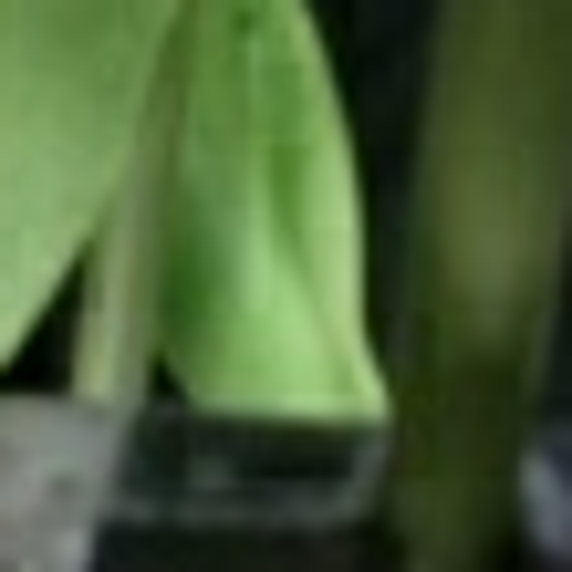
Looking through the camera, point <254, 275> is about 0.107 metres away.
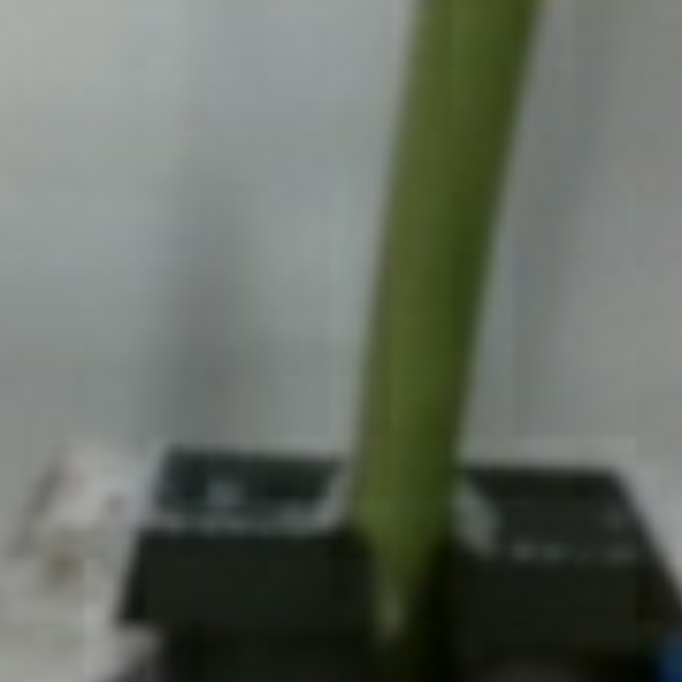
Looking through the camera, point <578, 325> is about 0.094 metres away.
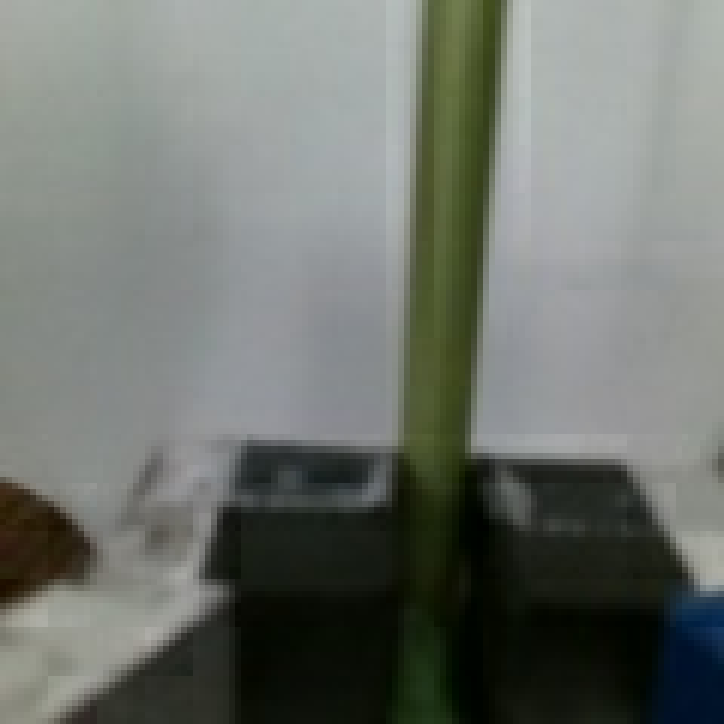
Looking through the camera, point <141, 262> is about 0.261 metres away.
